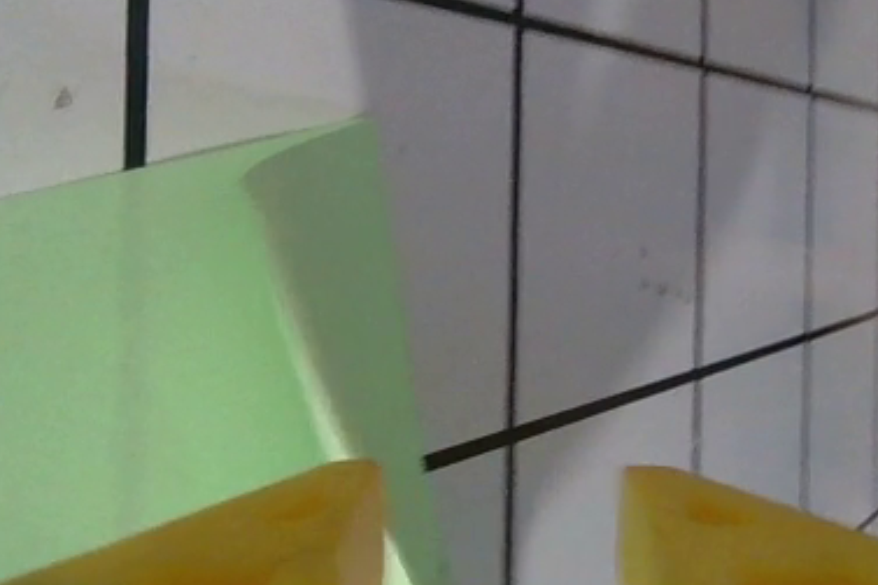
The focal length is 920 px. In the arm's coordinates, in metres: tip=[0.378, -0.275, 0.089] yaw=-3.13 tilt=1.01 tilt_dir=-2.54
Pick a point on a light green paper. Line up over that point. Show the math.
Light green paper: pixel (78, 364)
Where the gripper would land: (98, 405)
Error right in the image ≈ -0.003 m
Error up in the image ≈ 0.007 m
Image right, in the arm's axes = (cos(yaw), sin(yaw)) = (cos(-3.13), sin(-3.13)) = (-1.000, -0.012)
Image up, in the arm's axes = (-sin(yaw), cos(yaw)) = (0.012, -1.000)
Move = error right * image right + error up * image up = -0.003 * (-1.000, -0.012) + 0.007 * (0.012, -1.000) = (0.003, -0.007) m
New position = tip + move = (0.378, -0.275) + (0.003, -0.007) = (0.381, -0.282) m
Distance to move = sqrt(0.003^2 + (-0.007)^2) = 0.008 m
Lined up to begin with (within 0.02 m)? 0.008 < 0.02, so yes
